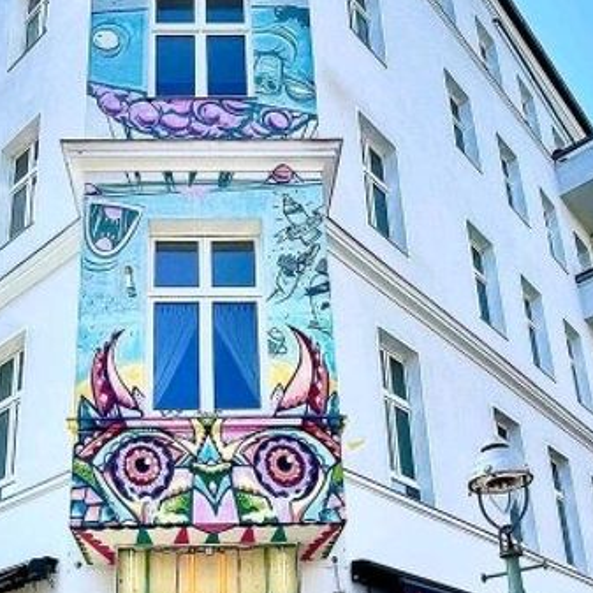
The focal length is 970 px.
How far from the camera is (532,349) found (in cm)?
1720

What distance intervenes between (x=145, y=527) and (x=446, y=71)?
11142mm

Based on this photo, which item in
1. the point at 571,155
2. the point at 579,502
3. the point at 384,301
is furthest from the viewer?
the point at 571,155

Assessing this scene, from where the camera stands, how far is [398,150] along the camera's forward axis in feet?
45.2

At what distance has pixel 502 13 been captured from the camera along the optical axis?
21432 mm

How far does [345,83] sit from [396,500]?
5412 millimetres

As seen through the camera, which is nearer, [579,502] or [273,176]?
[273,176]

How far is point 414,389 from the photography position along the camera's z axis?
12451 mm

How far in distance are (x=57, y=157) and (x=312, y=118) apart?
126 inches

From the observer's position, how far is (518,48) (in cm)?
2203

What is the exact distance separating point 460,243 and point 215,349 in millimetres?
6547

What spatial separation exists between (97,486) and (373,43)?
28.5 ft

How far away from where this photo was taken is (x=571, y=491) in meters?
16.7

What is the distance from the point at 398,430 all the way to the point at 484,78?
9.38 metres

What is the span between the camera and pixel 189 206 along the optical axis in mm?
10111

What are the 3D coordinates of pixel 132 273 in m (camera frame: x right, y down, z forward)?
(-1.66, -0.23, 9.69)

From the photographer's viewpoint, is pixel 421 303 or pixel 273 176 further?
pixel 421 303

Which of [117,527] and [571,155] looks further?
[571,155]

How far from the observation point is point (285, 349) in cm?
950

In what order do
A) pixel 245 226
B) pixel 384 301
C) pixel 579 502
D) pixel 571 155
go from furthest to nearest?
pixel 571 155 > pixel 579 502 > pixel 384 301 > pixel 245 226

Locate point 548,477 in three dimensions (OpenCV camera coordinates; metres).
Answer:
(3.94, 2.84, 15.94)

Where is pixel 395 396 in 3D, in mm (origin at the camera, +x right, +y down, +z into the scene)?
(1191, 1219, 12122)

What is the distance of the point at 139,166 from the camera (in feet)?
33.4
